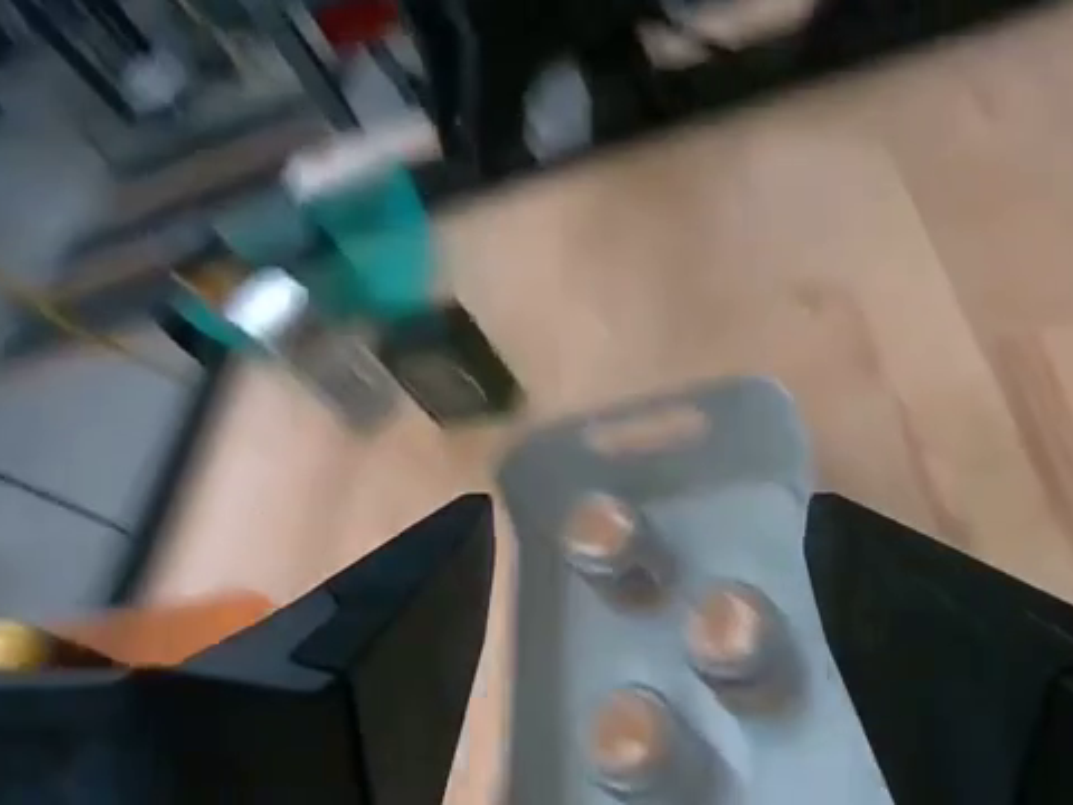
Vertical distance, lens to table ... 0.322 m
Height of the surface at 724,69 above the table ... 0.018 m
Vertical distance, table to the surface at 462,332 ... 0.072 m
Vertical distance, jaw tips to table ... 0.227 m
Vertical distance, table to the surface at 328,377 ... 0.053 m
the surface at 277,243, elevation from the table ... 0.084 m
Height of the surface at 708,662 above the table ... 0.056 m
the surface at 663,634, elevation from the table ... 0.000 m
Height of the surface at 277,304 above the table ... 0.106 m
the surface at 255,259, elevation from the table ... 0.080 m
